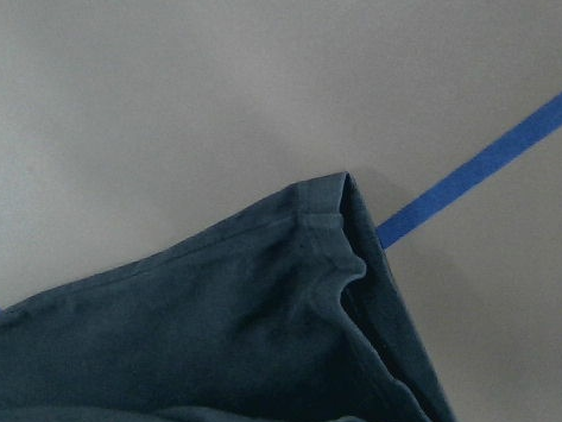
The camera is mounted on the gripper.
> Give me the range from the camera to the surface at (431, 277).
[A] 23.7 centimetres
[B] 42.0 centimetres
A
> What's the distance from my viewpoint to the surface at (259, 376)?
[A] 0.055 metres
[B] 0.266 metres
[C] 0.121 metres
B
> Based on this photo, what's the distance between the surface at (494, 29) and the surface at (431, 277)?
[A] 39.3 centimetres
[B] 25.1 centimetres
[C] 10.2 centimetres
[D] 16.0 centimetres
C
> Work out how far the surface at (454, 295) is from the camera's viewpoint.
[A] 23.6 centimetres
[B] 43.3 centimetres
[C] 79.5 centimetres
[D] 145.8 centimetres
A
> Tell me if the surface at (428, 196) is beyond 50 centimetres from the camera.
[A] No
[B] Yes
A
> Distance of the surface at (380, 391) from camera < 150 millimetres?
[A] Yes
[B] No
B
